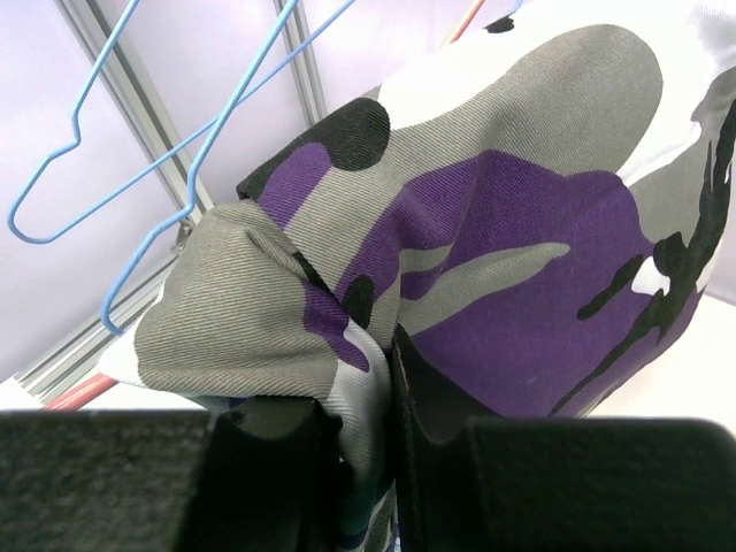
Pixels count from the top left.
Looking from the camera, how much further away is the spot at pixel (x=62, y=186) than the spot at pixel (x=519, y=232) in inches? 16 inches
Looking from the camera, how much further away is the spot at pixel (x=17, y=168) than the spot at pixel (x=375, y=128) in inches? 16 inches
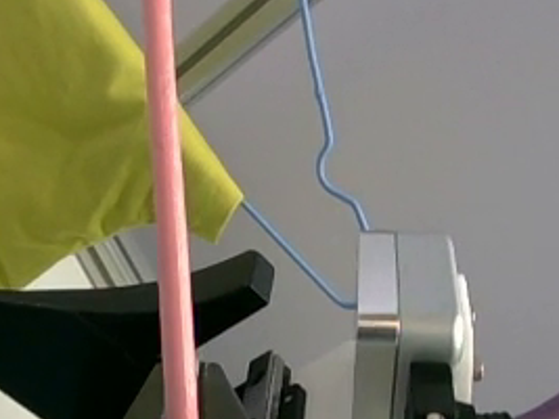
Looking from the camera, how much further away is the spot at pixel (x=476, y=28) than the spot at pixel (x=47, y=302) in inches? 18 inches
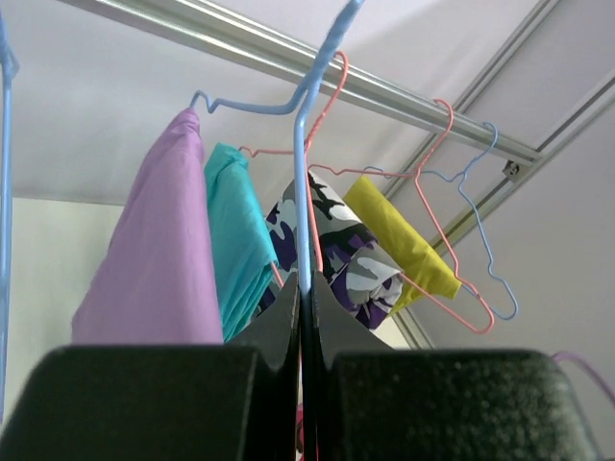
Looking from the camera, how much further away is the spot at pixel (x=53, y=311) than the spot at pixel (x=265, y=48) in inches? 10 inches
